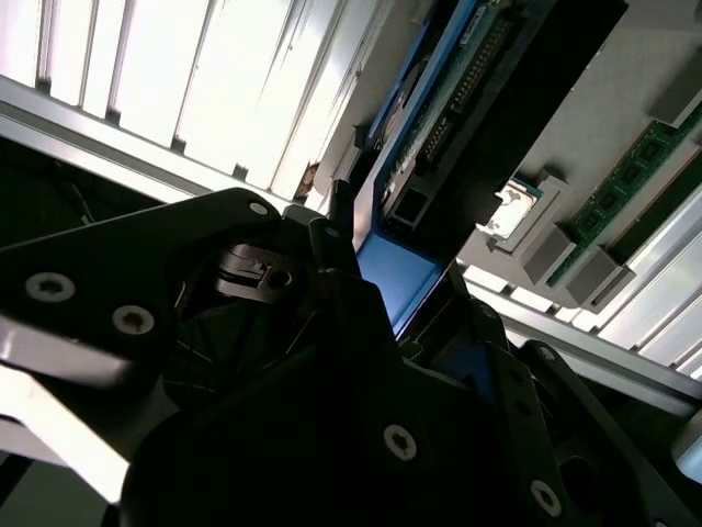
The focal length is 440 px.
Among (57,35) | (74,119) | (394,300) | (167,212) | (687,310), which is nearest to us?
(167,212)

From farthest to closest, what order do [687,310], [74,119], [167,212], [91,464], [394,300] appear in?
[687,310], [74,119], [394,300], [167,212], [91,464]

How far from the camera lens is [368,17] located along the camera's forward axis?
8.92 inches

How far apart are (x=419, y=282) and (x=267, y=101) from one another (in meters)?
0.177

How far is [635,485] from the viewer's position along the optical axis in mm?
86

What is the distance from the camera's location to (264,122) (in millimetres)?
255

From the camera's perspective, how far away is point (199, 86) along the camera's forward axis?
24.6 centimetres

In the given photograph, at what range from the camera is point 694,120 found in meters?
0.215

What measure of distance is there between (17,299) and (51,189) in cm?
138.1

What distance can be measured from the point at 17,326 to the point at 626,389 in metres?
0.412

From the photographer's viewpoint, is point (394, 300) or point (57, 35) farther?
point (57, 35)

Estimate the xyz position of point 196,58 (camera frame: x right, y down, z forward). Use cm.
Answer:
(-8.5, -11.2, 23.9)

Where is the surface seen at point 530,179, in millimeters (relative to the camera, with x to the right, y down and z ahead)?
(108, -49, 259)

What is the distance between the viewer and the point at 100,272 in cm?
7.1

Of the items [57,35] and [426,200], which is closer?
[426,200]

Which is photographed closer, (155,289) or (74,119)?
(155,289)

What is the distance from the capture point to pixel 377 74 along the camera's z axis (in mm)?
235

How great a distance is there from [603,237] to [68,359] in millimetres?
300

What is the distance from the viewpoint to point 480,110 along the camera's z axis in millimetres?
97

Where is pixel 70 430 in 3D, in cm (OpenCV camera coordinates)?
(-4.0, 2.4, 6.2)

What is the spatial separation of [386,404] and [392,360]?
11mm

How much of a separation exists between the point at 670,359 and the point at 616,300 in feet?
0.269

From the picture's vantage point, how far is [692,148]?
0.245 metres
